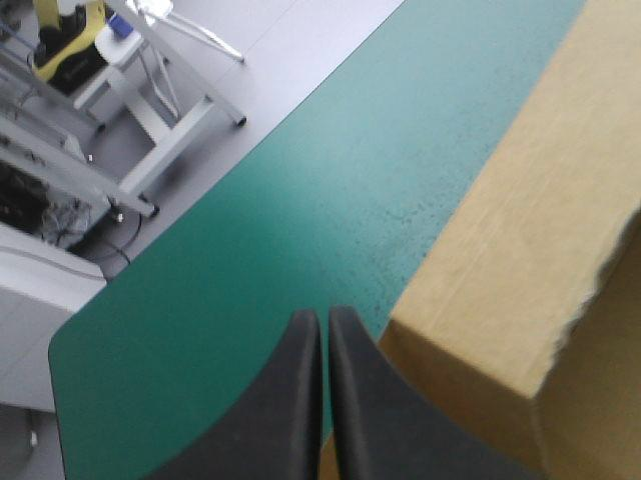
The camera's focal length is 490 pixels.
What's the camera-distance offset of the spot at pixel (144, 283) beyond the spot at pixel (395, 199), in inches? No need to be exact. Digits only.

6

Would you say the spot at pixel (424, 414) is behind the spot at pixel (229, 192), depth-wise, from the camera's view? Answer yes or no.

No

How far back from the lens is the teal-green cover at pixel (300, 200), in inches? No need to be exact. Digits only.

24

